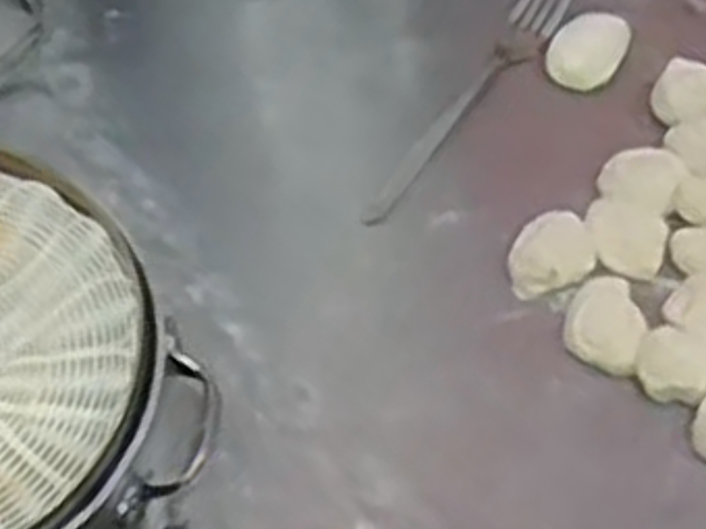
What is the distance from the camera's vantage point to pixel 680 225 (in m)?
0.611

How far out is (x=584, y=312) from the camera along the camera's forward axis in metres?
0.592

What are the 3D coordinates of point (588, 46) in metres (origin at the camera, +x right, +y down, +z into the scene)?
(0.111, -0.102, 0.662)

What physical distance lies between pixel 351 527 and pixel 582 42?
257 millimetres

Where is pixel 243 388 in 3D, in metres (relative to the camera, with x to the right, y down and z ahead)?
(-0.046, 0.053, 0.593)

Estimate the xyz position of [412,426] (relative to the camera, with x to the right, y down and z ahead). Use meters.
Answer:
(0.025, 0.068, 0.587)

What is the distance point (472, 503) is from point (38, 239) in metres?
0.205

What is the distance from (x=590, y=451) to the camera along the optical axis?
0.576 m

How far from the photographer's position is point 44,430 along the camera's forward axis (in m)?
0.533

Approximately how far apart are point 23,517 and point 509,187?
0.847 ft

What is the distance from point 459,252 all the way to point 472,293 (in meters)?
0.021

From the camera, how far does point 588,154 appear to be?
0.636 metres

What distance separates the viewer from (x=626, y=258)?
60.9cm

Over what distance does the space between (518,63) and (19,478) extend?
0.980 feet

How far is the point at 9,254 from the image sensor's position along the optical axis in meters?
0.568

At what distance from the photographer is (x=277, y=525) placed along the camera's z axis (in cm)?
56.5

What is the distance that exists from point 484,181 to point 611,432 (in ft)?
0.428

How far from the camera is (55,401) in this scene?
0.538 m
